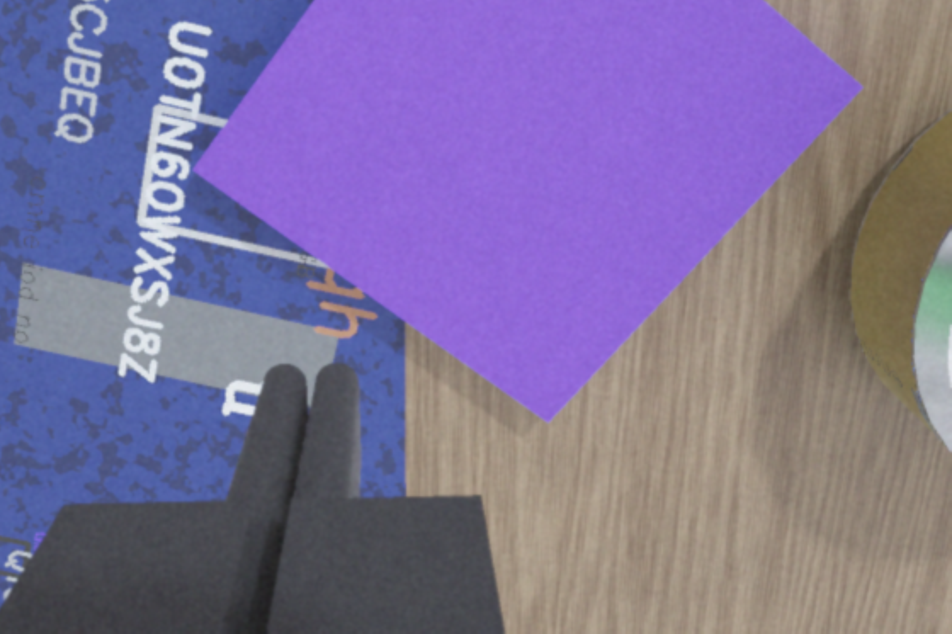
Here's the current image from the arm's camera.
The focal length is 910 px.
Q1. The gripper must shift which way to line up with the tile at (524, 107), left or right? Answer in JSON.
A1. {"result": "right"}

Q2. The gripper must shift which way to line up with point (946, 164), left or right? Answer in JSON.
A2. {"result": "right"}

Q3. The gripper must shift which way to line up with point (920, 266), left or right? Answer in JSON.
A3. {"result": "right"}

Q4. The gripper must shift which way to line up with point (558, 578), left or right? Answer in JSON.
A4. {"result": "right"}

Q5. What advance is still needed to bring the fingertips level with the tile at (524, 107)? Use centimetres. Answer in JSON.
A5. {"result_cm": 7.9}

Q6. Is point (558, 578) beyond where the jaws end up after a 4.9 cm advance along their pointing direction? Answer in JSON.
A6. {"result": true}

